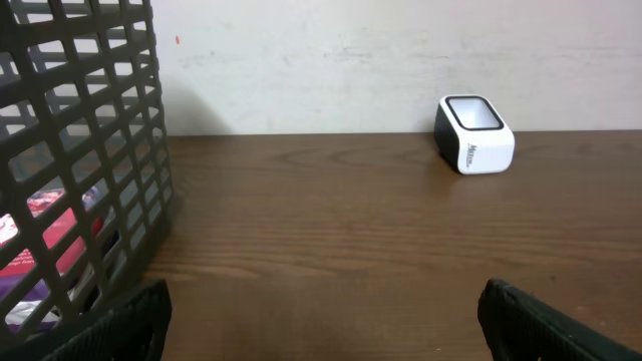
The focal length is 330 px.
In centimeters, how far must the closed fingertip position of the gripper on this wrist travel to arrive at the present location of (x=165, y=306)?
4.5

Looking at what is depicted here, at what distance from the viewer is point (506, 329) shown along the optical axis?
8.1 centimetres

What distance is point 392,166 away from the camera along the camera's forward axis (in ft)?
1.657

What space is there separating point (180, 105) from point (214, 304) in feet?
1.305

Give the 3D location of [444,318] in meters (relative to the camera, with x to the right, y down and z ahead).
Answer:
(0.105, 0.119, 0.280)

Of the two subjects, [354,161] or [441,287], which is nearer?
[441,287]

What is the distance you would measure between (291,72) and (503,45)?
14.05 inches

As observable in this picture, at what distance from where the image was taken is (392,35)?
519 millimetres

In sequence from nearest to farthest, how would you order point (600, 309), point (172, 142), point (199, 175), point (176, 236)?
1. point (600, 309)
2. point (176, 236)
3. point (199, 175)
4. point (172, 142)

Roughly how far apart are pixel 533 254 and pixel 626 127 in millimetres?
518

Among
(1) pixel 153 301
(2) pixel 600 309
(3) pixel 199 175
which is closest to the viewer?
(1) pixel 153 301

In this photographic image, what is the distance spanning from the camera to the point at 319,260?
338 mm

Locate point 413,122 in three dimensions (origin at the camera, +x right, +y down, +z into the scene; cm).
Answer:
(16.9, -10.9, 60.7)

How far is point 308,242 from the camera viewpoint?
361 millimetres

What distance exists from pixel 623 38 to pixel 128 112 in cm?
75.4

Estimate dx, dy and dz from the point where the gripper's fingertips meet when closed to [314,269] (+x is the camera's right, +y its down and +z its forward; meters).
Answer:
(-0.008, 0.055, 0.233)

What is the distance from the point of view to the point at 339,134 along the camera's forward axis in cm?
60.7

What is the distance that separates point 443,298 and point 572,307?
113mm

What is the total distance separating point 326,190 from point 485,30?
0.372 meters

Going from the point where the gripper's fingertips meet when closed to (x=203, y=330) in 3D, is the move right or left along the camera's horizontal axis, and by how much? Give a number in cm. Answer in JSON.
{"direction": "left", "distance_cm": 9.9}

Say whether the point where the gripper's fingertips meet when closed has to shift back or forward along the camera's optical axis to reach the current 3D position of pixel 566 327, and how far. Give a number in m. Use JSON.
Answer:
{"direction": "back", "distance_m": 0.031}

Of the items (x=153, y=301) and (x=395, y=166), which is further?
(x=395, y=166)

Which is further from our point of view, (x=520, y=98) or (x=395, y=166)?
(x=520, y=98)

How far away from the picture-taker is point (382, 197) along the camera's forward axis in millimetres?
435

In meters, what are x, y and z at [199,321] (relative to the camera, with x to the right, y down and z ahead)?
(-0.106, 0.120, 0.277)

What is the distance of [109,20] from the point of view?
0.223 metres

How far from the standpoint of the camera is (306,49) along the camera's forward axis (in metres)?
0.527
